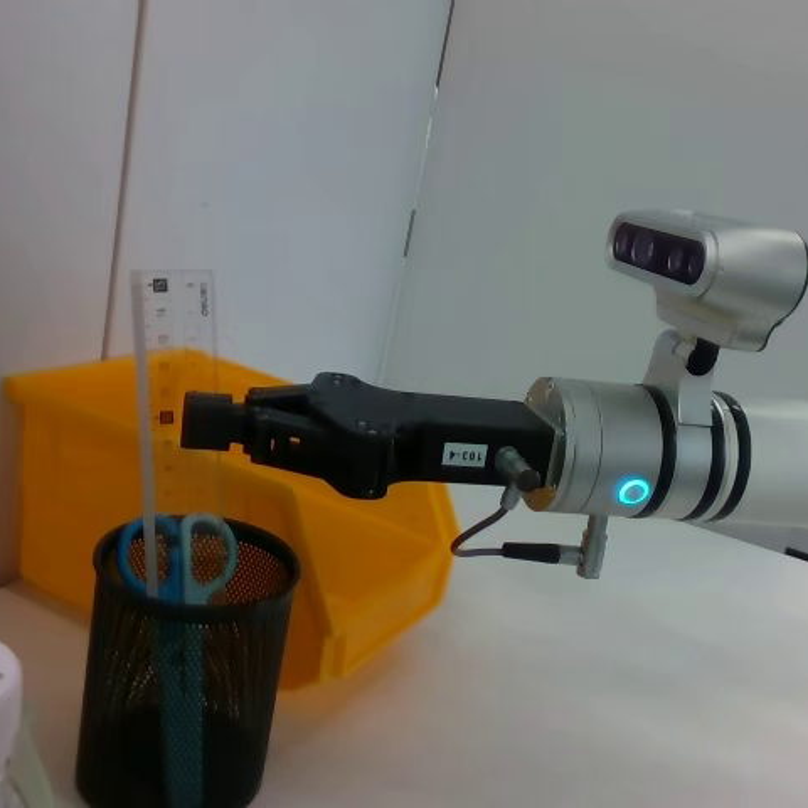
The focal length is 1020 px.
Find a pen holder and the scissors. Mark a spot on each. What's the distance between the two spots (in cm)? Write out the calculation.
Pen holder: pixel (182, 677), depth ≈ 39.2 cm
Scissors: pixel (179, 640), depth ≈ 38.5 cm
Offset in the image plane ≈ 1.6 cm
Depth offset = 39.2 − 38.5 = 0.7 cm
Total distance = √(offset in the image plane² + depth offset²) = √(1.6² + 0.7²) = 1.7 cm
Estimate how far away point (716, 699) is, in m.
0.598
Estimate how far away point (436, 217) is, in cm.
92.6
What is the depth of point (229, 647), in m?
0.393
